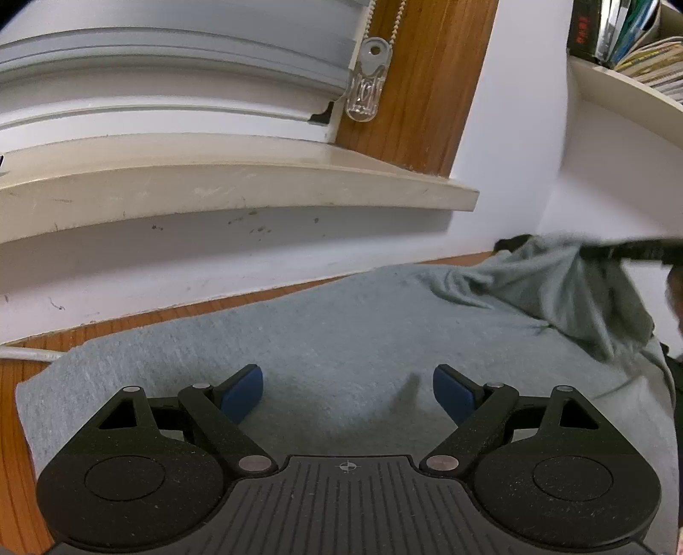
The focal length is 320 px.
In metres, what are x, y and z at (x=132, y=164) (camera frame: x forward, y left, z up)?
(0.118, 0.102, 0.060)

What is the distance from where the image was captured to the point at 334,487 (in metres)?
0.05

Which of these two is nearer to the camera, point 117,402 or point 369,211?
point 117,402

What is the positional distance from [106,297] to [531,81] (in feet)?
2.01

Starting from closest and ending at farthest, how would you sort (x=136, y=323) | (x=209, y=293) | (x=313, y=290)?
(x=136, y=323) < (x=209, y=293) < (x=313, y=290)

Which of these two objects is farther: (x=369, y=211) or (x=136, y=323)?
(x=369, y=211)

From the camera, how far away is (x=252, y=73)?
218mm

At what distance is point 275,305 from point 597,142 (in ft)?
2.90

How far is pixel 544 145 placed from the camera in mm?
522

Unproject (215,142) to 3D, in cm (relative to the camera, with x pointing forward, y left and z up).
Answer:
(19.9, 9.5, 10.7)

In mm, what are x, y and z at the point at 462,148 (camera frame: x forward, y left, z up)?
(338, -138, 171)

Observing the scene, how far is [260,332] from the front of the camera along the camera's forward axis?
0.654 ft

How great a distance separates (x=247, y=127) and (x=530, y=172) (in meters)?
0.54

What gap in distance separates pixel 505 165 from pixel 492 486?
51.1 centimetres

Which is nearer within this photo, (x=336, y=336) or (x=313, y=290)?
(x=336, y=336)

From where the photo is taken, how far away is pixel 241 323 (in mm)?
199

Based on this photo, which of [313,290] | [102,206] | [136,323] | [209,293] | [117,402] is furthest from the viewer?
[313,290]

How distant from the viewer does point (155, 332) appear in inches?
6.31

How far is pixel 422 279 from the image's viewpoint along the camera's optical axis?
12.65 inches

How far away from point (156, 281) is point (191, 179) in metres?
0.09

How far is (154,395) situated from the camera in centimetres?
13.1

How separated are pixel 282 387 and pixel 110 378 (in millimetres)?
95

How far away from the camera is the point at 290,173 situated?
0.578 feet
